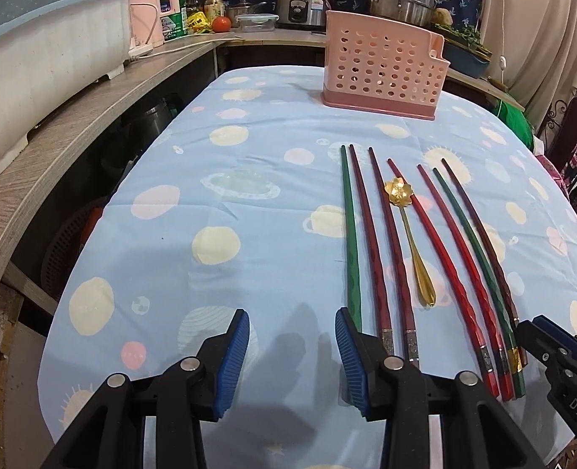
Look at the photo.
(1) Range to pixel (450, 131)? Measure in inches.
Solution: Depth: 12.5 in.
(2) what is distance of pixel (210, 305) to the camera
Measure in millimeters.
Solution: About 152 mm.
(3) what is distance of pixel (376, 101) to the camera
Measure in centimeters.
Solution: That's 32.6 cm.
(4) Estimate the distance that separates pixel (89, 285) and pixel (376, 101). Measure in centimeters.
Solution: Somewhere around 40.5 cm.
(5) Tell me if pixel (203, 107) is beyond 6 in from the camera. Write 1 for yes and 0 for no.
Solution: 1
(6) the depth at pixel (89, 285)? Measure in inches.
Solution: 6.1 in or so.
